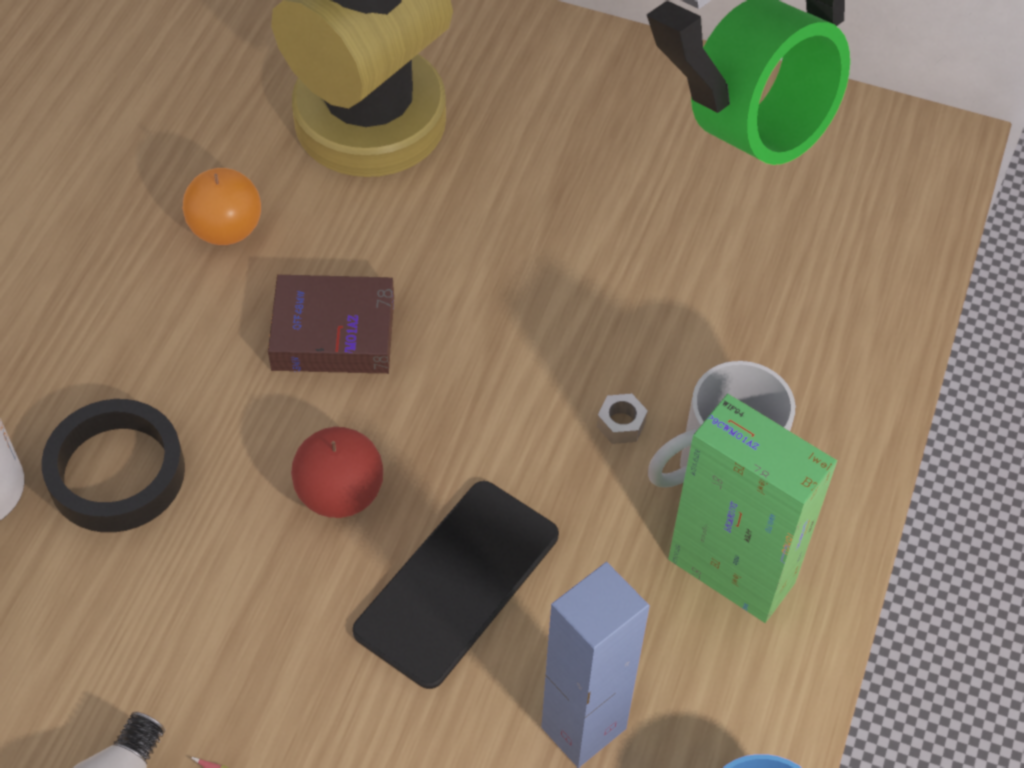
> From where this photo was taken, how far away is the nut at pixel [623, 407] in feet?
4.1 ft
> the phone at pixel [455, 584] further than 7 ft from cam
No
> From where this photo was taken, how far away is pixel [369, 605] in feet?
3.8 ft
> Is the separation between the box at pixel [592, 663] and the camera under 1 ft?
No
